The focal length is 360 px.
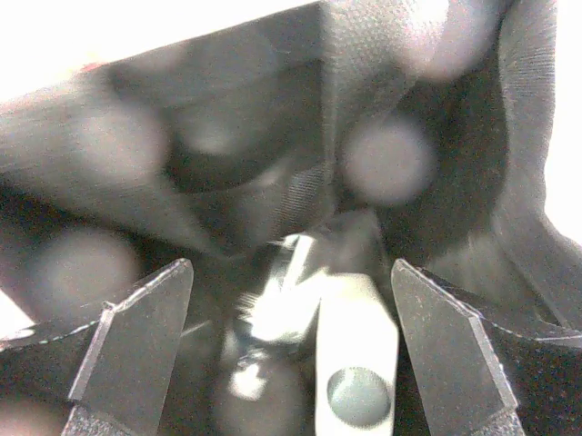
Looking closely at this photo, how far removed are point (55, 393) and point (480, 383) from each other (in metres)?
0.088

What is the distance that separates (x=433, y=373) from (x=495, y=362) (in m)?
0.037

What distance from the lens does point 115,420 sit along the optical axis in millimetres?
88

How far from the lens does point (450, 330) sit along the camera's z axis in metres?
0.094

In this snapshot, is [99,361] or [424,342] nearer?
[99,361]

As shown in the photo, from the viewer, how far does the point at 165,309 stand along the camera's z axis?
0.121 metres

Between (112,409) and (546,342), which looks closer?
(546,342)

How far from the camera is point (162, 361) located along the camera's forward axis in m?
0.117

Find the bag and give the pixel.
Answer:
(273, 136)

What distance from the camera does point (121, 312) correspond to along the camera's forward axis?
0.092 meters

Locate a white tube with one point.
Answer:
(356, 360)

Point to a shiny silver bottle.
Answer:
[271,313]

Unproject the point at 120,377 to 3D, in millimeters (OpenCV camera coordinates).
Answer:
(-44, 40, 90)

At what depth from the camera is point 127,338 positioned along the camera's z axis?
0.094 metres

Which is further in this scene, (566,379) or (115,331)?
(115,331)

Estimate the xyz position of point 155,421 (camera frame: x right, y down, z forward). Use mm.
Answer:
(-44, 63, 111)

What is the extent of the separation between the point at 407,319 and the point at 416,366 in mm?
16

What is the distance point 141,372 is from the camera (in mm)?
102

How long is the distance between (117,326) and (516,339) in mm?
90

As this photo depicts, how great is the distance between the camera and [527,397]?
63mm
